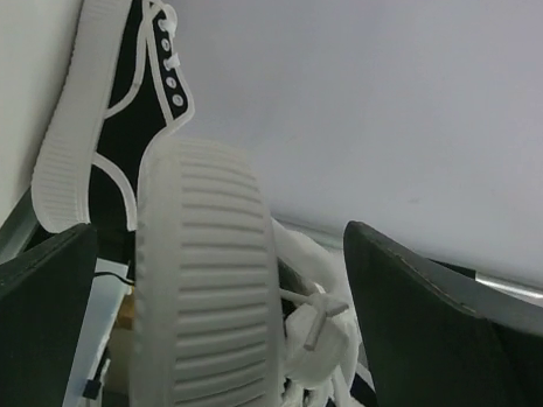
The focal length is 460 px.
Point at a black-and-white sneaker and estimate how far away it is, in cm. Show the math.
Location: (124, 98)
Endpoints: (68, 75), (193, 112)
Size in pixels = sqrt((193 - 68)^2 + (112 - 75)^2) = 130 px
True size: about 9.7 cm
Distance = focal length * true size / size in pixels = 460 * 9.7 / 130 = 34.3 cm
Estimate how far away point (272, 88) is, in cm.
65.9
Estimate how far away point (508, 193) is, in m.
0.716
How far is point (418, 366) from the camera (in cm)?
9.2
